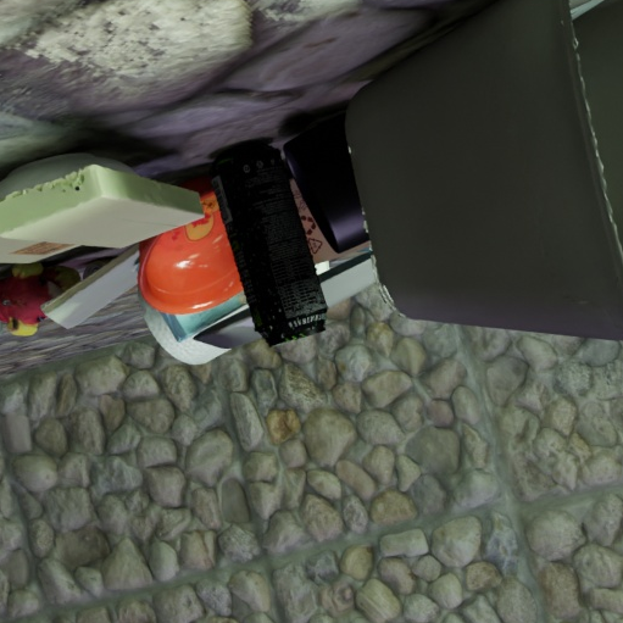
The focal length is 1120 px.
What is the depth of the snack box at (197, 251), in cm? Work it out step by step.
Opposite edges: (193, 183), (232, 315)
Actual size ≈ 11.5 cm
Size in the image = √((232 − 193)² + (315 − 183)²) = 138 px
Distance from the camera = focal length × actual size / size in the image = 1120 × 11.5 / 138 = 93.3 cm
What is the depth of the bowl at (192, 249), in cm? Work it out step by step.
Opposite edges: (192, 182), (228, 301)
Actual size ≈ 9.6 cm
Size in the image = √((228 − 192)² + (301 − 182)²) = 124 px
Distance from the camera = focal length × actual size / size in the image = 1120 × 9.6 / 124 = 86.7 cm
